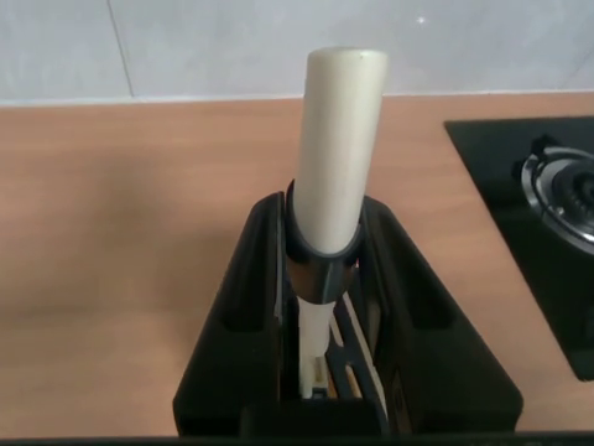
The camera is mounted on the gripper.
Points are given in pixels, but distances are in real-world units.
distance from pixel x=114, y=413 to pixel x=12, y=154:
386 millimetres
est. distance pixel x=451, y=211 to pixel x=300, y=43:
310 millimetres
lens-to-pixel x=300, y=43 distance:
569 millimetres
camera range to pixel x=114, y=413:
378 millimetres
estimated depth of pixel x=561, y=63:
632 millimetres
